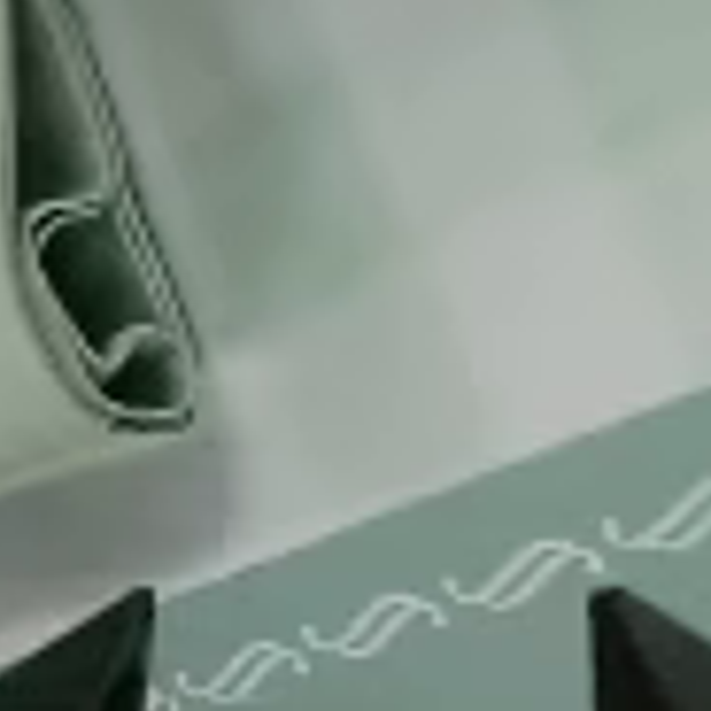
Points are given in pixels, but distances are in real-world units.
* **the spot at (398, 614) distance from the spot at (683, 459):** 0.068 m.
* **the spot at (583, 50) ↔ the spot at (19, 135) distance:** 0.127 m.
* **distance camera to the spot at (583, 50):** 0.300 m.
